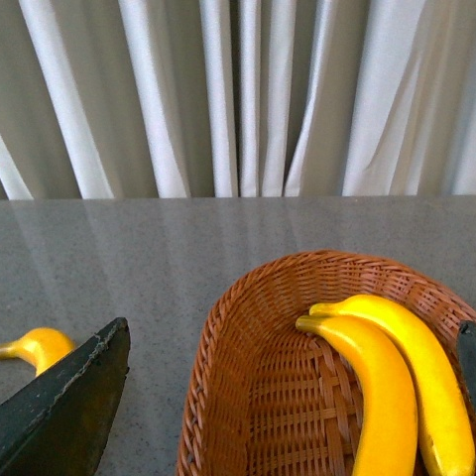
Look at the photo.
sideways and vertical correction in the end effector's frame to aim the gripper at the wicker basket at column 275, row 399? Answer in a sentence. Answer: To line the gripper up with the wicker basket at column 275, row 399 in its own frame, it should move 0.4 cm right and 21.2 cm down.
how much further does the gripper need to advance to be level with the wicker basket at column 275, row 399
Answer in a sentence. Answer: The forward offset of the wicker basket at column 275, row 399 from the gripper's fingertips along the approach axis is 14.7 cm.
